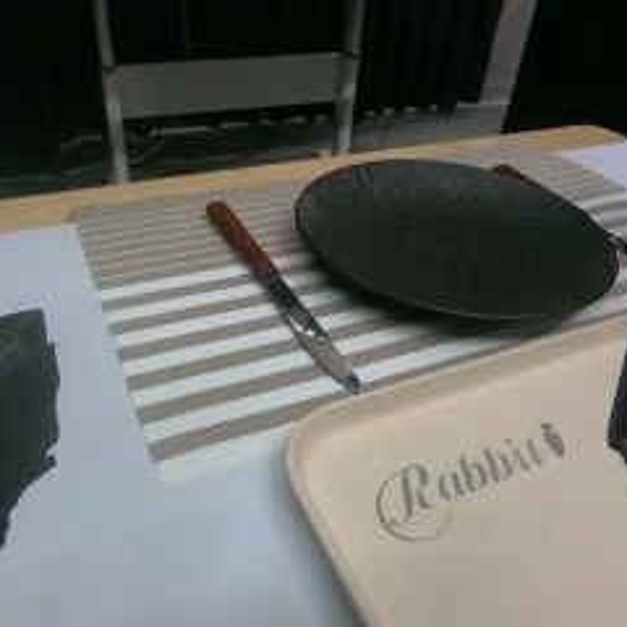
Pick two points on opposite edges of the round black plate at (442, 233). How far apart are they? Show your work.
Real size ≈ 20.1 cm
Edges: (300, 200), (612, 278)
Apparent size = √((612 − 300)² + (278 − 200)²) = 322 px
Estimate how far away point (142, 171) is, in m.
1.942
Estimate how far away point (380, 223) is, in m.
0.401
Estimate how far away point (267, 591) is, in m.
0.201
